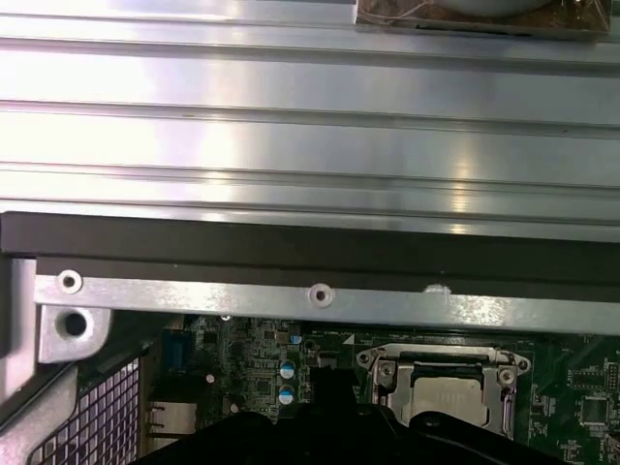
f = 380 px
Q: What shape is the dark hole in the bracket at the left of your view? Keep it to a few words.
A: Round
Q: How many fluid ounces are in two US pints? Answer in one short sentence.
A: Two US pints equal 32 US fluid ounces.
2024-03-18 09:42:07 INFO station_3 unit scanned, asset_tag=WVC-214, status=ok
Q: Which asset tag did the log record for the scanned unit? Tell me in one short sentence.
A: The log recorded the asset tag WVC-214.
Q: From the camera, how far is the spot at (593, 393)?
A: 0.230m, roughly.
Q: Tell me the distance from the viewpoint to the spot at (401, 335).
A: Roughly 0.229m from the viewpoint.
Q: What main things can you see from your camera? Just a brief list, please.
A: Circuit board, processor, case frame, metal work surface
Q: please estimate depth for the cpu at (448, 395)
A: The cpu at (448, 395) sits about 0.221m away.
Q: Camera distance of the spot at (416, 54)?
A: Estimated at 0.248m.
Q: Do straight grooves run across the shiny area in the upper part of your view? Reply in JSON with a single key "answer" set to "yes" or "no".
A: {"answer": "yes"}
